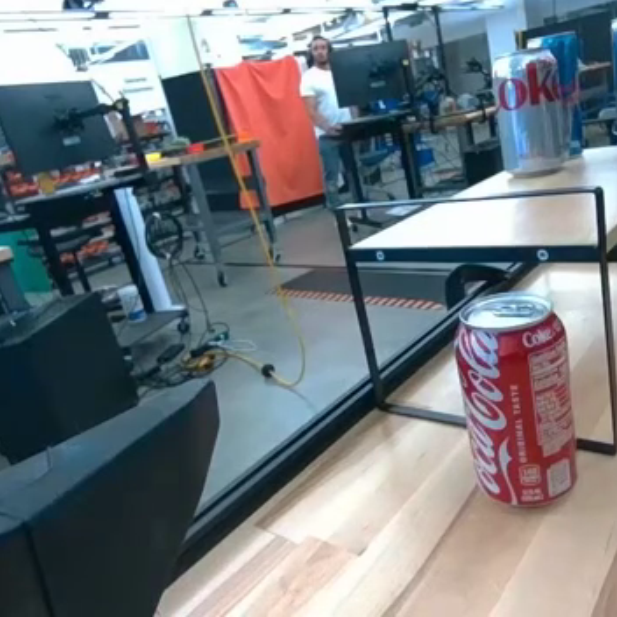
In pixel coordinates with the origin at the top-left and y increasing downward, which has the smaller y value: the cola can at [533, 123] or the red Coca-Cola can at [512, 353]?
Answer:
the cola can
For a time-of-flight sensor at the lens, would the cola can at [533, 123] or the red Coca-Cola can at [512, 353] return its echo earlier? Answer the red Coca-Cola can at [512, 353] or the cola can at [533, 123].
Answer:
the red Coca-Cola can
